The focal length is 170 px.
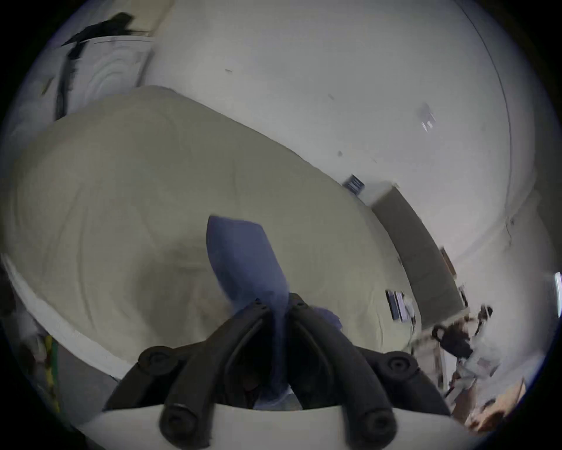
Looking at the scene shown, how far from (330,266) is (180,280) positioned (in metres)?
0.426

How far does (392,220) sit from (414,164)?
0.627 meters

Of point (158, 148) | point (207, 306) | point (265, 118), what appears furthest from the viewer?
point (265, 118)

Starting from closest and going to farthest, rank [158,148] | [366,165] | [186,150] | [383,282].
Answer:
[158,148]
[186,150]
[383,282]
[366,165]

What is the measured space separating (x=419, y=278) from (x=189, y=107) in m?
1.679

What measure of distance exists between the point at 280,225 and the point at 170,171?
0.348 metres

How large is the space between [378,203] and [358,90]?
949 millimetres

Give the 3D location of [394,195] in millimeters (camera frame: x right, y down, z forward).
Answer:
(968, -261, 1193)

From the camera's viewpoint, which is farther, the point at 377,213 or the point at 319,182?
the point at 377,213

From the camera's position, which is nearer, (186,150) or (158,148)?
(158,148)

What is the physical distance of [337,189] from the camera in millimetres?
1083

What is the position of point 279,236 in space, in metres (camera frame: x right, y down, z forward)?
(-0.005, 0.030, 0.456)

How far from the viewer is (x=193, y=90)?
2.421 feet

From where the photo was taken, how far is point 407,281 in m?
0.791

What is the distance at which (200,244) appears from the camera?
1.014 ft

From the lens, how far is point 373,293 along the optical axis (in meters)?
0.563

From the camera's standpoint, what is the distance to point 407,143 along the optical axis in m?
1.009

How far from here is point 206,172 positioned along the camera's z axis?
0.443m

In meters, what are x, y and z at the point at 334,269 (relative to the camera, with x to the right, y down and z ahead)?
(0.170, 0.141, 0.507)

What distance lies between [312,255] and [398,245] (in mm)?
897

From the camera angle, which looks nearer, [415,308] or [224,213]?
[224,213]

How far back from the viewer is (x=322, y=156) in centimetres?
113.5

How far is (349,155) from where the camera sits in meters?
1.127
